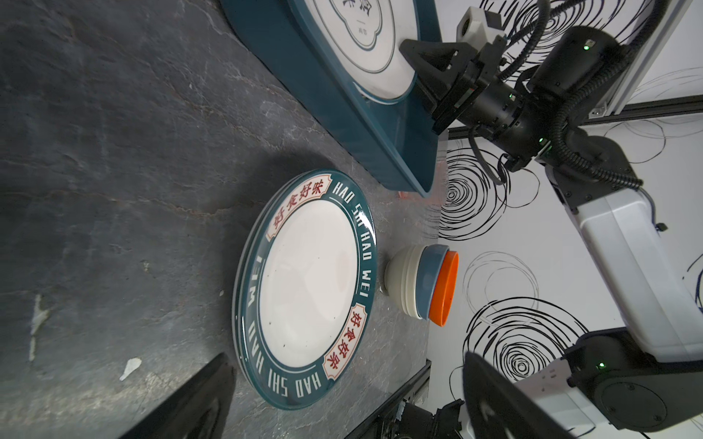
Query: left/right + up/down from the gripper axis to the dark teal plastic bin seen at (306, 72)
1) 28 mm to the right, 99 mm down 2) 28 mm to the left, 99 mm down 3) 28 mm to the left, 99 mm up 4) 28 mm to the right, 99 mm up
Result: 3
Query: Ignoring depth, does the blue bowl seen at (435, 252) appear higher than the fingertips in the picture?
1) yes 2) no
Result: 1
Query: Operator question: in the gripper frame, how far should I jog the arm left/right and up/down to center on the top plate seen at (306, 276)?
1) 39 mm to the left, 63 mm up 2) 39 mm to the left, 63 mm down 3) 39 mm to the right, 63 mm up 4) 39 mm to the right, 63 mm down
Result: 2
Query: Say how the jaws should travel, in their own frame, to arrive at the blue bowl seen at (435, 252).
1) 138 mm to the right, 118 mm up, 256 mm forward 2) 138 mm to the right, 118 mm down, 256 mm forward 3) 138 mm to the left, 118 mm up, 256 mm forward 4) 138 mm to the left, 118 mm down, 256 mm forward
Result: 2
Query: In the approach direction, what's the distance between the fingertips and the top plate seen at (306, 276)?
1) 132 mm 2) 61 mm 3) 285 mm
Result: 1
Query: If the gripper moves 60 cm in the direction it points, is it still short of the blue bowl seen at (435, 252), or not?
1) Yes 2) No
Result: 2
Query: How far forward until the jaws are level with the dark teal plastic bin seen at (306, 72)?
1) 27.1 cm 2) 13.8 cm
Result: 2
